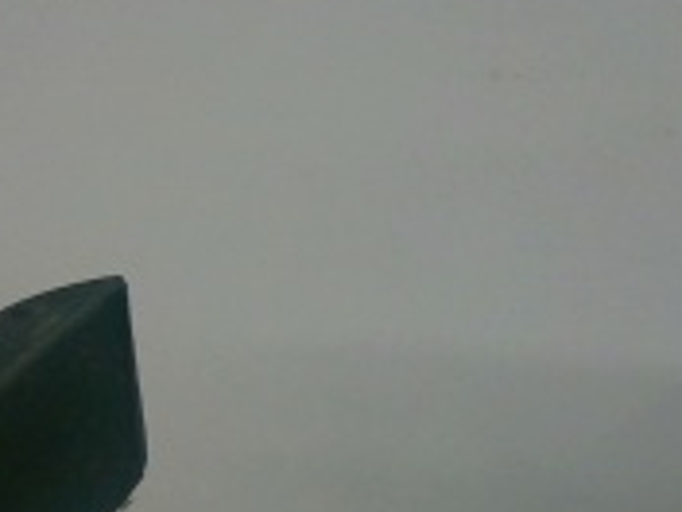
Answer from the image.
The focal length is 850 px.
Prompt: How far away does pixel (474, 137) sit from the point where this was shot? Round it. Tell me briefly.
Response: 22cm, roughly.

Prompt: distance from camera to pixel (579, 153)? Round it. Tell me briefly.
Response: Its depth is about 21cm.

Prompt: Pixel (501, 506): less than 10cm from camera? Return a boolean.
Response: false

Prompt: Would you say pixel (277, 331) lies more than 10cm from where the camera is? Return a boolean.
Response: true

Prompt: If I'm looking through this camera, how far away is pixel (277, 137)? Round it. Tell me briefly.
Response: I'd estimate 24cm.

